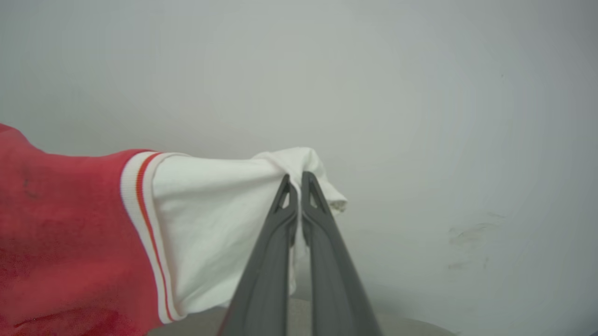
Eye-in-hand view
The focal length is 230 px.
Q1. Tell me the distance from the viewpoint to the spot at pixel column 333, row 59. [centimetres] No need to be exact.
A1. 31 cm

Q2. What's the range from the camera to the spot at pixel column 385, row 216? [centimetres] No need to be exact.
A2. 42 cm

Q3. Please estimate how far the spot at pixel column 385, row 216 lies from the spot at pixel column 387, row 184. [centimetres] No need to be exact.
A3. 7 cm

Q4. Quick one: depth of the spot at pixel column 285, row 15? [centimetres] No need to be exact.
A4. 29 cm

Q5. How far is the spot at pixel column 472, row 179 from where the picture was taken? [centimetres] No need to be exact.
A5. 37 cm

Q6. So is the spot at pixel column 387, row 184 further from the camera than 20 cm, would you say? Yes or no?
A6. yes

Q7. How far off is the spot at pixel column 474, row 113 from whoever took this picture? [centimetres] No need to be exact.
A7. 33 cm

